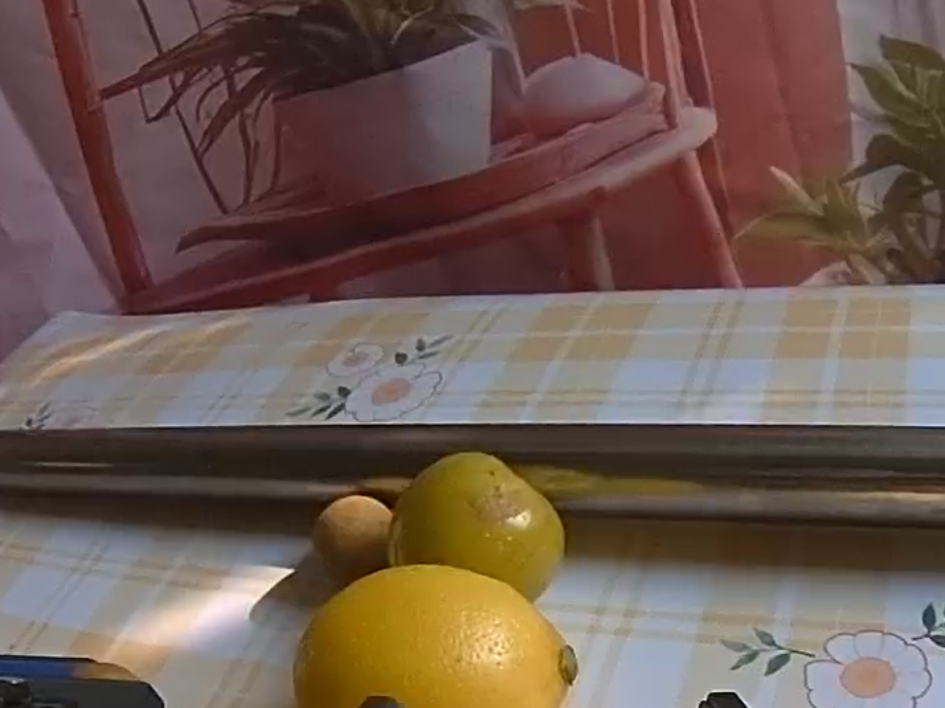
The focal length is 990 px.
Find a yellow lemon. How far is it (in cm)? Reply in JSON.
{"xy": [446, 642], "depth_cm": 21.1}
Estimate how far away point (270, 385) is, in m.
0.423
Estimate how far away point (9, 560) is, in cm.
36.4
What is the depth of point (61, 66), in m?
0.525
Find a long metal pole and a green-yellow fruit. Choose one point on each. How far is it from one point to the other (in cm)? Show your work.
Long metal pole: pixel (879, 474), depth: about 25.3 cm
Green-yellow fruit: pixel (467, 510), depth: about 25.4 cm
Difference in the image plane: about 10.9 cm
Depth difference = 25.4 - 25.3 = 0.1 cm
Total distance = sqrt(difference in the image plane^2 + depth difference^2) = sqrt(10.9^2 + 0.1^2) = 10.9 cm
